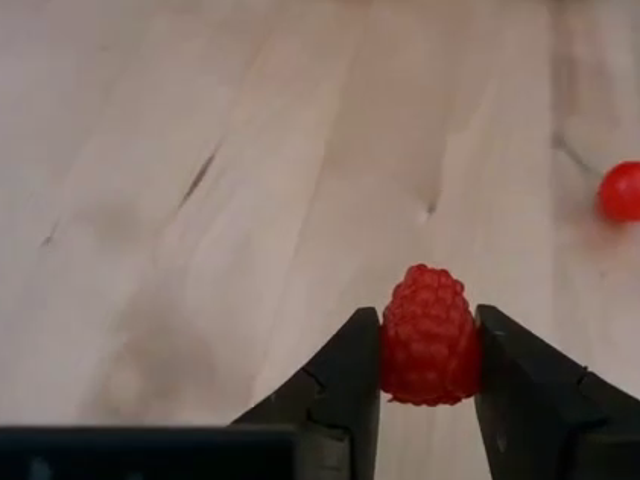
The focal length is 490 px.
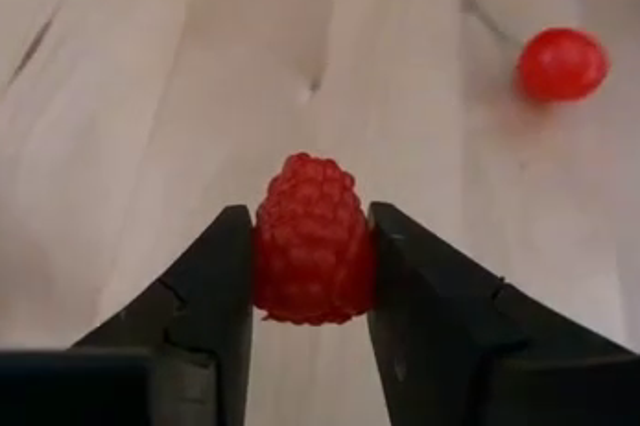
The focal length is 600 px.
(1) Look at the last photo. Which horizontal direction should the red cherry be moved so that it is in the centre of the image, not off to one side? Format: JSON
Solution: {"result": "left"}
